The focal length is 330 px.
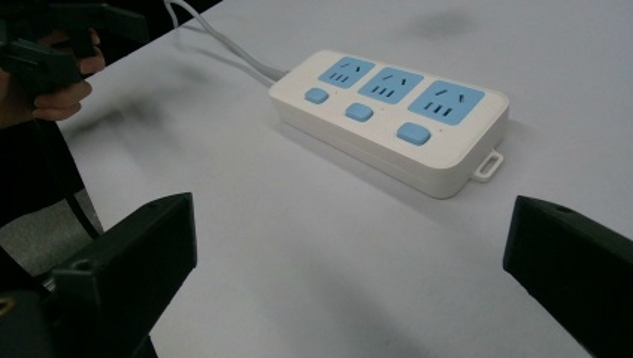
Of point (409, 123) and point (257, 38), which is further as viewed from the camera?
point (257, 38)

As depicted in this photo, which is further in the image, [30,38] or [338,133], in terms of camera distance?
[30,38]

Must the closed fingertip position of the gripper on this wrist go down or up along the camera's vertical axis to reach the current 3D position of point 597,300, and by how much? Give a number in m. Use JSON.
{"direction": "down", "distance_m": 0.018}

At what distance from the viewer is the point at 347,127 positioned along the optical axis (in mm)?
210

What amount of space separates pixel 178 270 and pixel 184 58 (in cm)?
43.6

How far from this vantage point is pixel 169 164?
291mm

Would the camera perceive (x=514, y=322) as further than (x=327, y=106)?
No

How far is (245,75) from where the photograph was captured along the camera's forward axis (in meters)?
0.360

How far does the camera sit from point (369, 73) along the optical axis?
0.783 feet

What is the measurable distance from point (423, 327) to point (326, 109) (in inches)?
5.79

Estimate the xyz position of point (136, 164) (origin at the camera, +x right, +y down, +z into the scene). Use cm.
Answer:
(-17.0, -1.3, 30.6)

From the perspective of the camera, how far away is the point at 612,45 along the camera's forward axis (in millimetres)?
226

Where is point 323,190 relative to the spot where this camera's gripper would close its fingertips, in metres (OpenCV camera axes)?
(-0.004, 0.001, 0.106)

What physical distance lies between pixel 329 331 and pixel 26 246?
1.681 metres

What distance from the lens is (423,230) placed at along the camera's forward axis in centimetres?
17.9

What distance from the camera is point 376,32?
0.337 metres

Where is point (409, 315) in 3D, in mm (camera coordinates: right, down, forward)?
(44, 65, 153)

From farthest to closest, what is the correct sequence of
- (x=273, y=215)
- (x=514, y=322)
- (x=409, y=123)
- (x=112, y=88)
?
(x=112, y=88)
(x=273, y=215)
(x=409, y=123)
(x=514, y=322)

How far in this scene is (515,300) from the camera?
0.472ft

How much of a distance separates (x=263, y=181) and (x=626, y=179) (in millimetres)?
212

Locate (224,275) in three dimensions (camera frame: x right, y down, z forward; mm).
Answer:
(-56, 59, 198)

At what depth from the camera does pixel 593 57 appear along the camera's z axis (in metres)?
0.225

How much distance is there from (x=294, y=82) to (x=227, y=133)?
0.080m

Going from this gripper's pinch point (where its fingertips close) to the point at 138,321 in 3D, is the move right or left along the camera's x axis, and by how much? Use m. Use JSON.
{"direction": "left", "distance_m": 0.046}

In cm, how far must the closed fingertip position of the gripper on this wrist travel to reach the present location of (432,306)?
8.2

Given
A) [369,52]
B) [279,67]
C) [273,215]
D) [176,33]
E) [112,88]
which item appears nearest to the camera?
[273,215]

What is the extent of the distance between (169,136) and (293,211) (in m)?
0.181
